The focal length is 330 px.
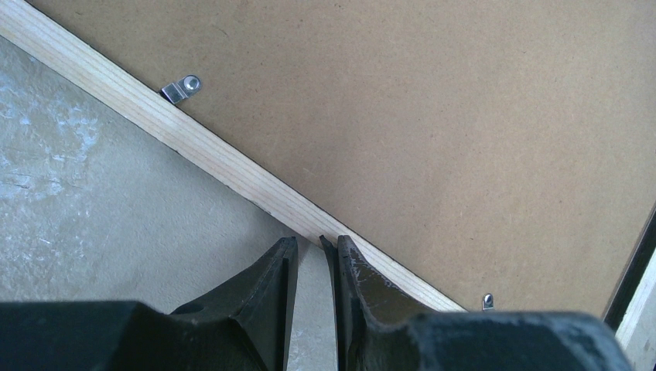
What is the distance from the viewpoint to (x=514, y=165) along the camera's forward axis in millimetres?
199

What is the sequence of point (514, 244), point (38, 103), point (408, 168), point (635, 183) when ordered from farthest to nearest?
1. point (635, 183)
2. point (514, 244)
3. point (408, 168)
4. point (38, 103)

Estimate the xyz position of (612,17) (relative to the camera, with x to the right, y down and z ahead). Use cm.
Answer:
(18.7, -11.5, 22.1)

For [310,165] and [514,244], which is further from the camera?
[514,244]

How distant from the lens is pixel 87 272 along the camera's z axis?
136 millimetres

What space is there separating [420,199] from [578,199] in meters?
0.120

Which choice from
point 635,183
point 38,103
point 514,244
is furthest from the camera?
point 635,183

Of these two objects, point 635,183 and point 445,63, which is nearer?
point 445,63

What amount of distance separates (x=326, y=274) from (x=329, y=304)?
0.053ft

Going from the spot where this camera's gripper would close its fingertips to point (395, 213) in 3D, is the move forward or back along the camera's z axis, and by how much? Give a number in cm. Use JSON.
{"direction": "forward", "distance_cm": 2.6}

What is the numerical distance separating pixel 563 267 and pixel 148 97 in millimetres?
255

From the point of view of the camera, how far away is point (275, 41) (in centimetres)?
15.0

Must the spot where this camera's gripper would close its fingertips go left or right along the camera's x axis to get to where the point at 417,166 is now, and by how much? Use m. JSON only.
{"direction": "right", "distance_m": 0.053}

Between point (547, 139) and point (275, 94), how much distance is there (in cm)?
17.0

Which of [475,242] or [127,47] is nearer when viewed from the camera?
[127,47]

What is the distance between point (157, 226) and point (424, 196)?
0.432ft

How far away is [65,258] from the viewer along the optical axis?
13.3 centimetres

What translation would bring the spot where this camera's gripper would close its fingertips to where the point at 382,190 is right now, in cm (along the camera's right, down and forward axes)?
(3.3, -2.4, 2.3)

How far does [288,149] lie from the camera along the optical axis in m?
0.154

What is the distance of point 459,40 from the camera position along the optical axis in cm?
18.5

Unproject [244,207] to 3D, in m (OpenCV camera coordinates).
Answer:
(-0.041, 0.009, 0.155)

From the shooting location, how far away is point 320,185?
160mm

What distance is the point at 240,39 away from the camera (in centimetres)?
14.5

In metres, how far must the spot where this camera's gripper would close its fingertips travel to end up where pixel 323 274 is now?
0.028

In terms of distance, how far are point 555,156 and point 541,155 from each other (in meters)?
0.011

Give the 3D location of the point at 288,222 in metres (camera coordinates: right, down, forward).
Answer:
(-0.020, 0.015, 0.149)

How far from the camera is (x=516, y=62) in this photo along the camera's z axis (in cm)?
19.7
